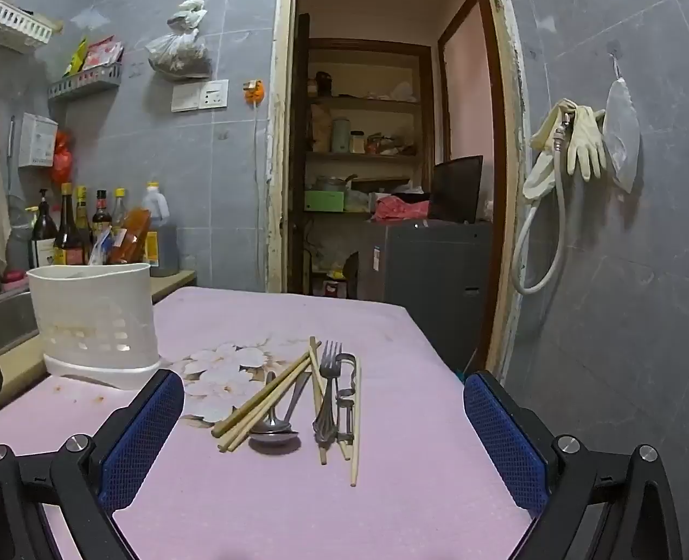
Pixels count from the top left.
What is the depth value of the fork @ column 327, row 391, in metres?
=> 0.330 metres.
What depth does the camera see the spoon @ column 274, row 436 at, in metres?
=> Close to 0.244 metres.
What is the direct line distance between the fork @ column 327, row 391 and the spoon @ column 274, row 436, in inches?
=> Roughly 3.7 inches.
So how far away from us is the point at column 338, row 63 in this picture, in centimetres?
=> I'd estimate 199.1 centimetres.
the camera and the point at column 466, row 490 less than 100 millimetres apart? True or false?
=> false
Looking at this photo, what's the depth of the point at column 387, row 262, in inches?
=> 50.0 inches or so.
